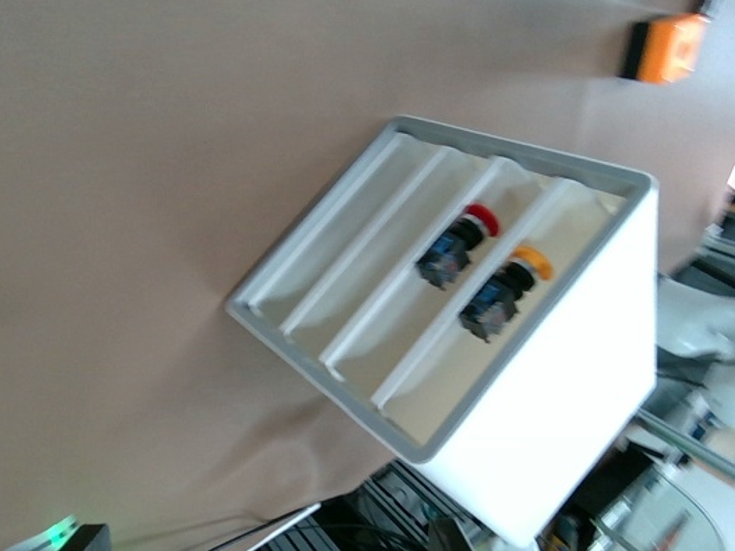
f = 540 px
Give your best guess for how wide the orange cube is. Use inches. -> 3.9 inches
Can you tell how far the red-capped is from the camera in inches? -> 18.6 inches
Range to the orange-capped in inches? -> 17.0 inches
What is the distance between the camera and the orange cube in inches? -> 28.7 inches
